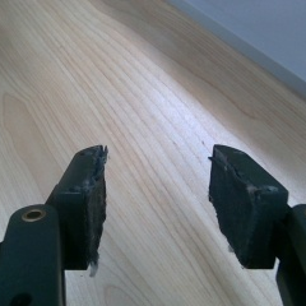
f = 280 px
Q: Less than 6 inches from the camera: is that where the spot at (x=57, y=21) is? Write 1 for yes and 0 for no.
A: 0
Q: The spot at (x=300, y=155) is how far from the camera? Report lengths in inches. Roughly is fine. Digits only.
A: 6
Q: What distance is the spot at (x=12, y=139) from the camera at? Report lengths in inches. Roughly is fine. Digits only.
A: 8
